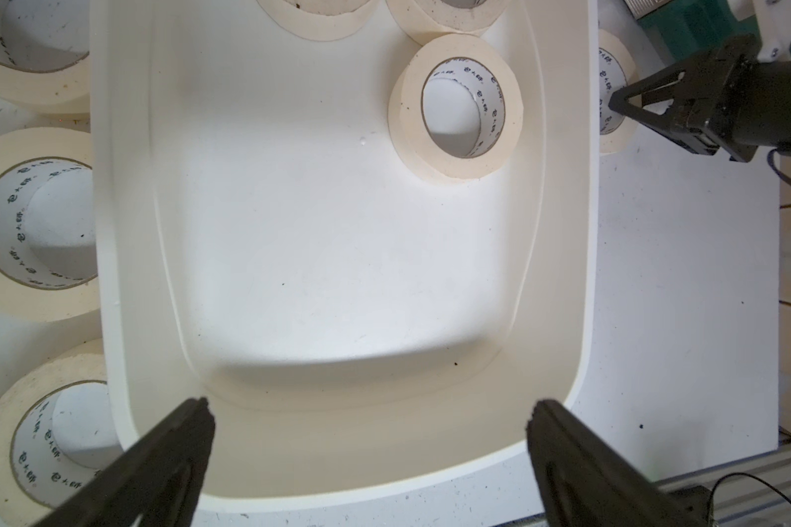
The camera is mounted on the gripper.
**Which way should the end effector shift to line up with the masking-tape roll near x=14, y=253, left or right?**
Left.

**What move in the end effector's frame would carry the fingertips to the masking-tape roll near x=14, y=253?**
241 mm to the left, 27 mm down, 130 mm forward.

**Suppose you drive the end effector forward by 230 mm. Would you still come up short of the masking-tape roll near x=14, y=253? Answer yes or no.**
No.

